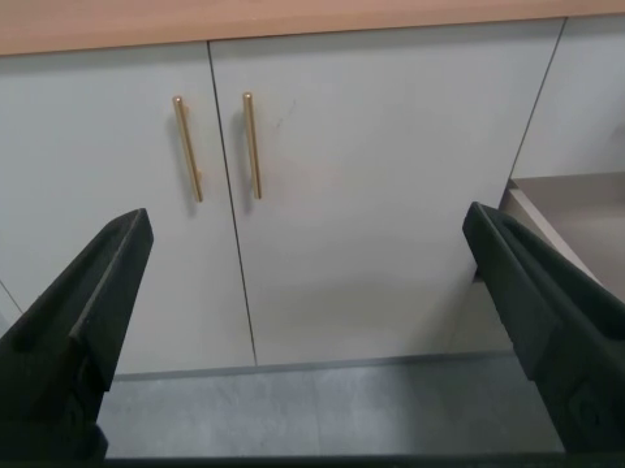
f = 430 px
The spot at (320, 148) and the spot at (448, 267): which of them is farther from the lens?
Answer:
the spot at (448, 267)
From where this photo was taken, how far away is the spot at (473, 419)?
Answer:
0.904 m
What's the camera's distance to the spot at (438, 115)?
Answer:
0.540 m
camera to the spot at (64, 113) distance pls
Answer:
0.467 m
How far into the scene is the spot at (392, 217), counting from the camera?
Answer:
0.644 m
